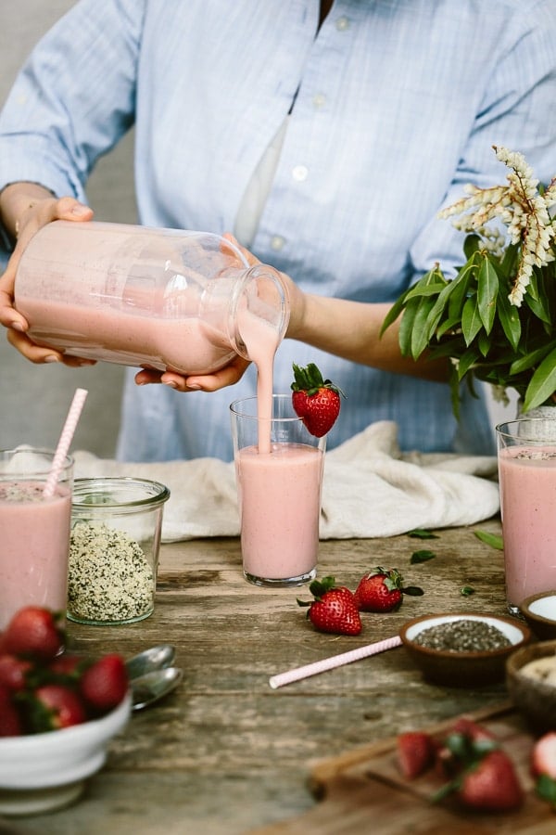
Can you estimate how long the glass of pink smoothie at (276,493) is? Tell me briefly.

Somewhere around 5.8 inches.

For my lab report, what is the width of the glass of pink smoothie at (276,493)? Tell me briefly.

About 2.5 inches across.

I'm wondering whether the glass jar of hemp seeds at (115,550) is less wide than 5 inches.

yes

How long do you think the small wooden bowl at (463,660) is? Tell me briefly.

Probably 3.1 inches.

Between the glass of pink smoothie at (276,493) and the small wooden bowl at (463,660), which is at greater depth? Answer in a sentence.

The glass of pink smoothie is more distant.

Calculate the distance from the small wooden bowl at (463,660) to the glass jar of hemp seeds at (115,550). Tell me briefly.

Close to 11.0 inches.

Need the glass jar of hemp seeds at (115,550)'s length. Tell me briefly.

Roughly 4.2 inches.

